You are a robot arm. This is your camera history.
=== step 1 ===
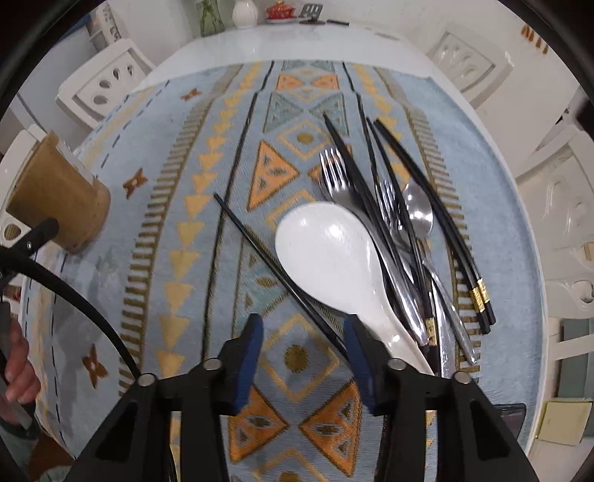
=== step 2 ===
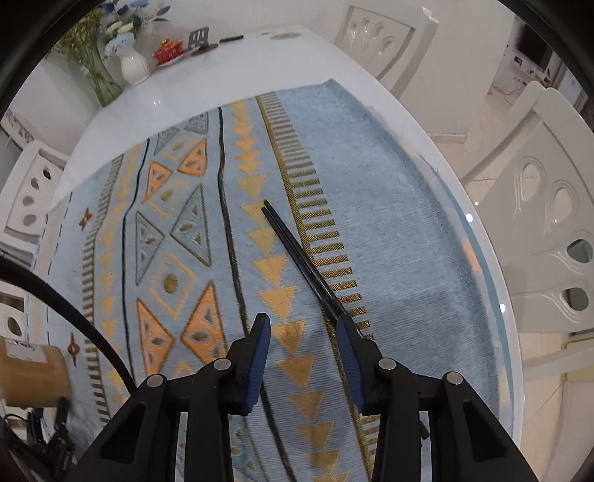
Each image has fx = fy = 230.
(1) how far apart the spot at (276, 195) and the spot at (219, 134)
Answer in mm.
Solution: 147mm.
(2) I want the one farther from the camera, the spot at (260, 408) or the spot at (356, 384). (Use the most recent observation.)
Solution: The spot at (260, 408).
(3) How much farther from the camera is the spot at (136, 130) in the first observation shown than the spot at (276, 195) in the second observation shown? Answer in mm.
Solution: 44mm.
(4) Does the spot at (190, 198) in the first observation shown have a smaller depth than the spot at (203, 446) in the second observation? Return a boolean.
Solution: False
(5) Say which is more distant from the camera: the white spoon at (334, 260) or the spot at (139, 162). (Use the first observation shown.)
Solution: The spot at (139, 162).
